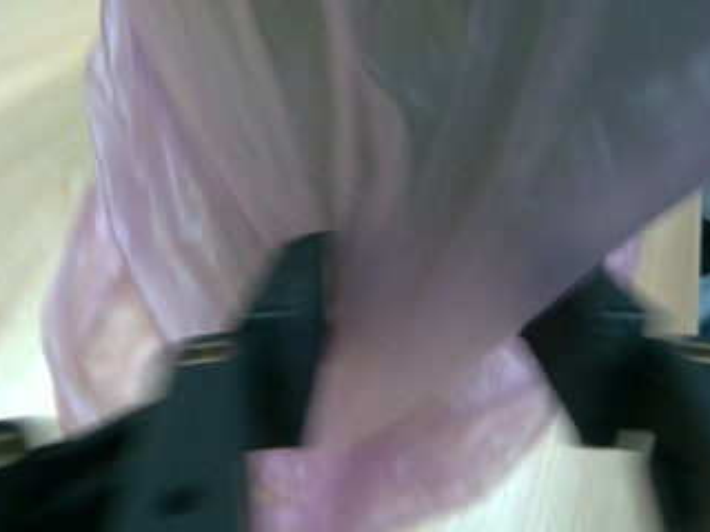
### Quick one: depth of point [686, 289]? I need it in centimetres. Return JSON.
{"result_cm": 23}

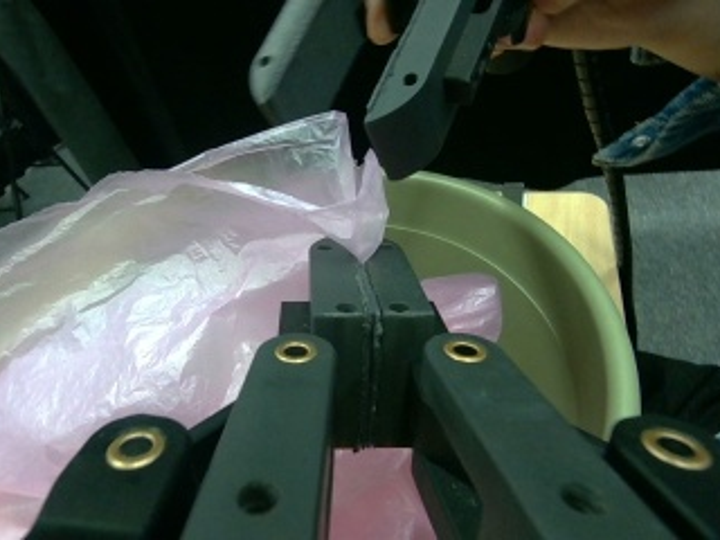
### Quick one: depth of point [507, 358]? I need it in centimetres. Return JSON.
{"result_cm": 8}

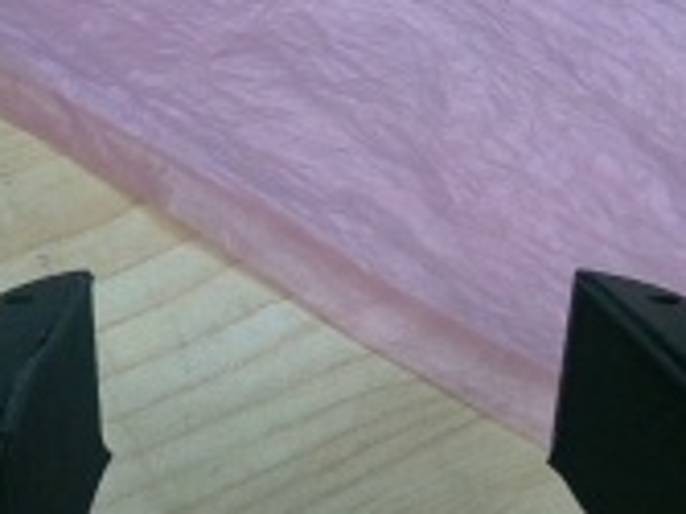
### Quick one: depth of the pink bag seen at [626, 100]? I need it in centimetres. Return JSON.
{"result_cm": 20}

